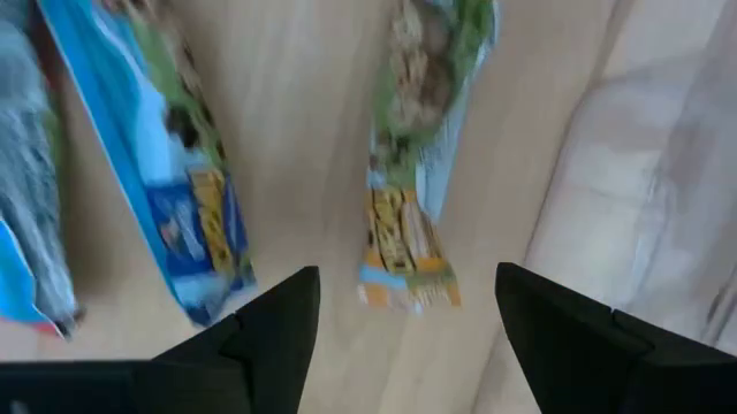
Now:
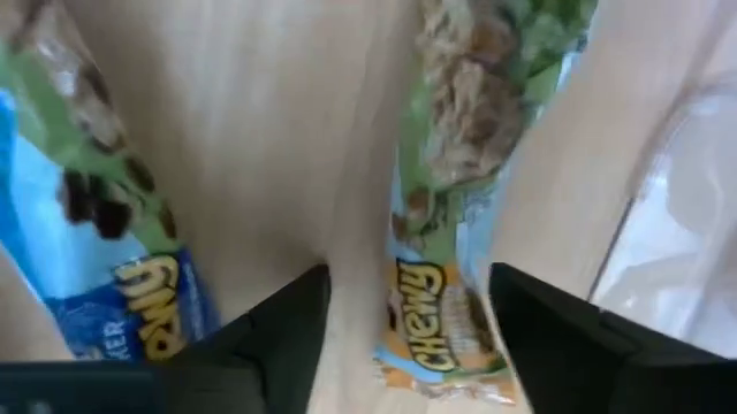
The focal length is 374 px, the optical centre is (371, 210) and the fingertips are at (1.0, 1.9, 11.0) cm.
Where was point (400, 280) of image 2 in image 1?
[374, 202]
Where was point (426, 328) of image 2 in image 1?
[391, 236]
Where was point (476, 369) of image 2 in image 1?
[429, 273]
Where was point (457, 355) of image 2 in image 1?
[414, 258]
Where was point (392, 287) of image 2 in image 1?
[369, 211]
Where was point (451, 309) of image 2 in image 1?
[409, 220]
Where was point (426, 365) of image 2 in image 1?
[393, 269]
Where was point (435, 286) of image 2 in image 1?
[397, 203]
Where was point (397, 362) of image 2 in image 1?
[374, 276]
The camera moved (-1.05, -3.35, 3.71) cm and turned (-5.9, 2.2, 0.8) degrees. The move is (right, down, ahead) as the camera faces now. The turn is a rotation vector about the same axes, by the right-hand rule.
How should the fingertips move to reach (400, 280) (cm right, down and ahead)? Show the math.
Same point in image 1: (374, 202)
Lens distortion: small
With the camera's turn undone = (374, 202) rotated by (5.9, -2.2, -0.8) degrees = (359, 163)
Shift in y = 163 - 280 = -117 px
Pixels from centre = 163 - 210 = -47 px
Depth = (focal length × move down - pixels from centre × move ahead) / shift = (374 × (-3.35) - (-47) × 3.71) / (-117) = (-1252.9 - (-174.37)) / (-117) = -1078.53 / (-117) = 9.2 cm
Right of the camera = (x - centre x) × depth / focal length = (400 - 371) × 9.2 / 374 = 0.7 cm
Down from the camera = (y - centre y) × depth / focal length = (280 - 210) × 9.2 / 374 = 1.7 cm
Offset = (right, down, depth) - fingertips = (0.7, 1.7, 9.2) - (1.0, 1.9, 11.0) = (-0.3, -0.2, -1.8) cm
Is that point where the fingertips would close? yes
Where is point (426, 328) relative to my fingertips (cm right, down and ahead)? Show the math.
Same point in image 1: (391, 236)
Lens distortion: small
With the camera's turn undone = (391, 236) rotated by (5.9, -2.2, -0.8) degrees = (377, 197)
Shift in y = 197 - 328 = -131 px
Pixels from centre = 197 - 210 = -13 px
Depth = (focal length × move down - pixels from centre × move ahead) / shift = (374 × (-3.35) - (-13) × 3.71) / (-131) = (-1252.9 - (-48.23)) / (-131) = -1204.67 / (-131) = 9.2 cm
Right of the camera = (x - centre x) × depth / focal length = (426 - 371) × 9.2 / 374 = 1.4 cm
Down from the camera = (y - centre y) × depth / focal length = (328 - 210) × 9.2 / 374 = 2.9 cm
Offset = (right, down, depth) - fingertips = (1.4, 2.9, 9.2) - (1.0, 1.9, 11.0) = (0.4, 1.0, -1.8) cm
Is that point where the fingertips would close? yes
